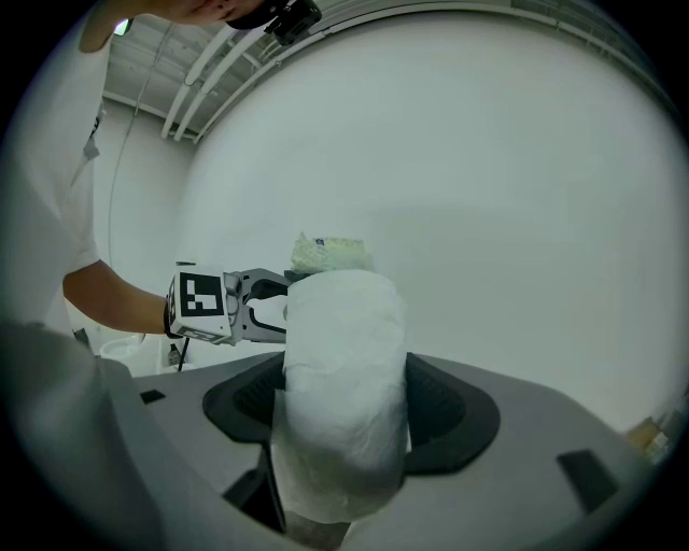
In the comparison between the full new roll at pixel (x=346, y=377) and the point at (x=282, y=337), the closer to the camera is the full new roll at pixel (x=346, y=377).
The estimated distance from the full new roll at pixel (x=346, y=377) to the point at (x=345, y=384) is 0.003 metres.
Along the camera's viewing axis, the point at (x=254, y=309) is 0.505 metres out.
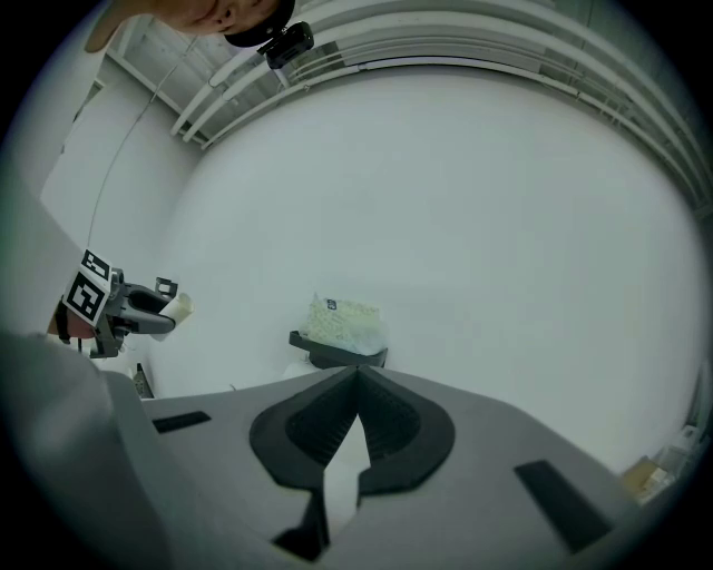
In the comparison between the point at (x=254, y=144) and the holder at pixel (x=337, y=354), the closer to the camera is the holder at pixel (x=337, y=354).
The estimated distance from the point at (x=416, y=133) to the point at (x=257, y=305) is 0.732 metres.
Along the camera's viewing axis, the point at (x=257, y=305) is 0.440 metres out.
